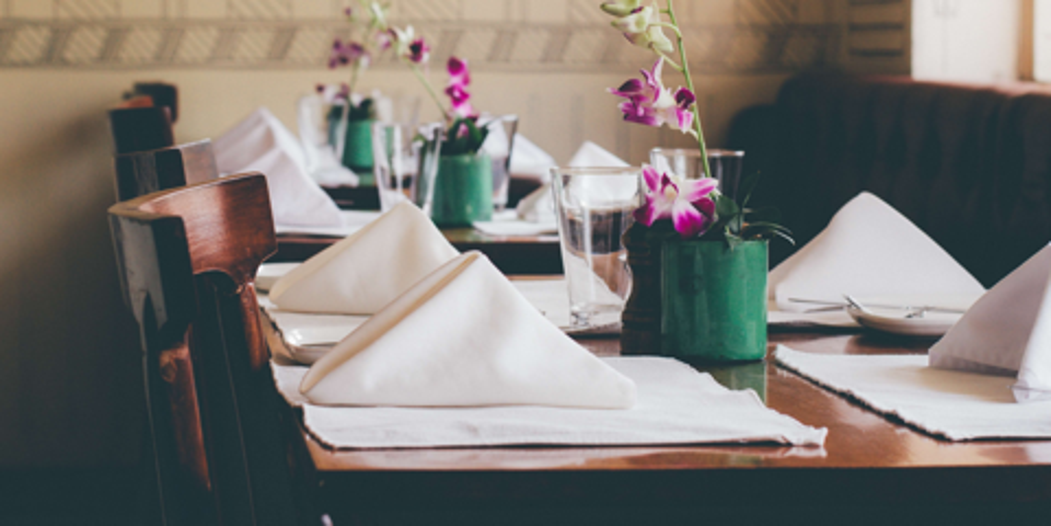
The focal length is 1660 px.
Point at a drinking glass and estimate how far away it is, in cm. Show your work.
Position in the image: (596, 239)
Opposite edges: (594, 325), (596, 167)
Size in pixels = sqrt((596 - 594)**2 + (325 - 167)**2) = 158 px
True size ~ 15.1 cm
Distance from the camera = focal length * true size / size in pixels = 1660 * 15.1 / 158 = 158.6 cm
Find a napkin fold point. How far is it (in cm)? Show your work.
Position in the image: (463, 353)
Opposite edges: (322, 358), (633, 384)
Size in pixels = sqrt((633 - 322)**2 + (384 - 358)**2) = 312 px
True size ~ 24.4 cm
Distance from the camera = focal length * true size / size in pixels = 1660 * 24.4 / 312 = 129.8 cm
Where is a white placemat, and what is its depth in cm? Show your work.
Position in the image: (528, 424)
Opposite edges: (305, 419), (826, 432)
Size in pixels = sqrt((826 - 305)**2 + (432 - 419)**2) = 521 px
True size ~ 39.1 cm
Distance from the camera = focal length * true size / size in pixels = 1660 * 39.1 / 521 = 124.6 cm
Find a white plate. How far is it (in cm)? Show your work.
Position in the image: (905, 323)
Opposite edges: (848, 312), (955, 323)
Size in pixels = sqrt((955 - 848)**2 + (323 - 312)**2) = 108 px
True size ~ 10.4 cm
Distance from the camera = focal length * true size / size in pixels = 1660 * 10.4 / 108 = 159.9 cm
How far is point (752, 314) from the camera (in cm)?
147.4
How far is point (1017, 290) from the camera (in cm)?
142.2
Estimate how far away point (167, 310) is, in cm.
120.1
